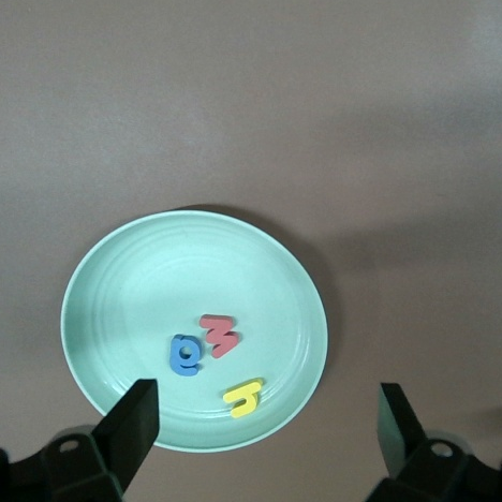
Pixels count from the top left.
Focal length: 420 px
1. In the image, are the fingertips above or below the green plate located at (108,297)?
below
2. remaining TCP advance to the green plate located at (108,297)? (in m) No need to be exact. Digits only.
0.16
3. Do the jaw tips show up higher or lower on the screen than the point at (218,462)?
higher
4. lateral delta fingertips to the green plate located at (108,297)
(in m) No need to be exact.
left 0.13
